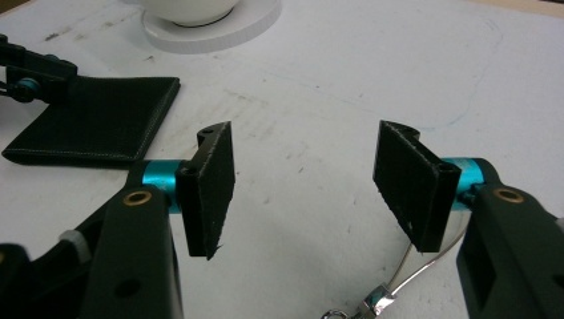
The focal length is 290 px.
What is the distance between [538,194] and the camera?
17.2cm

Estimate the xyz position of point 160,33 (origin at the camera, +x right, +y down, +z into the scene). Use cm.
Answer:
(-13.3, -13.7, 31.5)

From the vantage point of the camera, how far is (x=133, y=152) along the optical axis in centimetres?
21.3

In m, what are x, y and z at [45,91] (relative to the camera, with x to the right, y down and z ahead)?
(-0.204, -0.059, 0.249)

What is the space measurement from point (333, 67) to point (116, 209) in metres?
0.237

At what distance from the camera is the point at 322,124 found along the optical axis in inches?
8.86

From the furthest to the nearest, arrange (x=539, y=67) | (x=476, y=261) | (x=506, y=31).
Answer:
(x=506, y=31) → (x=539, y=67) → (x=476, y=261)

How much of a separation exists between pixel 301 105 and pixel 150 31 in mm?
206

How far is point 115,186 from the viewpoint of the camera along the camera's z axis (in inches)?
8.28

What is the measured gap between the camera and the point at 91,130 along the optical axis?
232 millimetres

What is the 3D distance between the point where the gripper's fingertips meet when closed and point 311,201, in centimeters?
7.7

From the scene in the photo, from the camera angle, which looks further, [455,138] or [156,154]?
[156,154]

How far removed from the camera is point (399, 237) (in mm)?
166

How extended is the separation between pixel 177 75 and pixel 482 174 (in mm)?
274

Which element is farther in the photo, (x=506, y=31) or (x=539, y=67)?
(x=506, y=31)

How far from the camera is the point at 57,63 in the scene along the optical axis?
26.7 cm

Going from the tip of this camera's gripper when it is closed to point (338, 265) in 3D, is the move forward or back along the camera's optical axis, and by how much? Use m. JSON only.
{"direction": "forward", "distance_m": 0.048}

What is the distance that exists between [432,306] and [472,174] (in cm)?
9.5

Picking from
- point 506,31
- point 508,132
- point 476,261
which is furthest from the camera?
point 506,31

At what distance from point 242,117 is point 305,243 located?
11.8 centimetres

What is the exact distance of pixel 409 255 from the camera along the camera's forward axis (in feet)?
0.522

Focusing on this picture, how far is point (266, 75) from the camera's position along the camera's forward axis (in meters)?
0.270

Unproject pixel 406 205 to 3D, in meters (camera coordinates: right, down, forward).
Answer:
(0.039, 0.015, 0.091)

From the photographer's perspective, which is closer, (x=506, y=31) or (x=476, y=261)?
(x=476, y=261)

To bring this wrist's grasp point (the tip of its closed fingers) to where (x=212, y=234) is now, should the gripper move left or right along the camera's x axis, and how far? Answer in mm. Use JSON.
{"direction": "left", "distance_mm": 30}

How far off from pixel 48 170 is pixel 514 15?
446mm

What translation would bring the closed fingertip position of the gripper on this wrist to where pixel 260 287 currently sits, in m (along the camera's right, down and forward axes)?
(-0.021, 0.064, 0.045)
